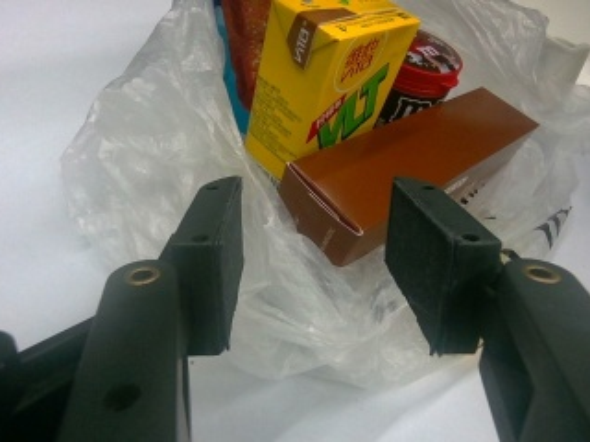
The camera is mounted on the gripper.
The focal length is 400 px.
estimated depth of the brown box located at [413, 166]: 203 millimeters
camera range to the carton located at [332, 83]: 178 millimeters
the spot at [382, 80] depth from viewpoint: 208 millimeters
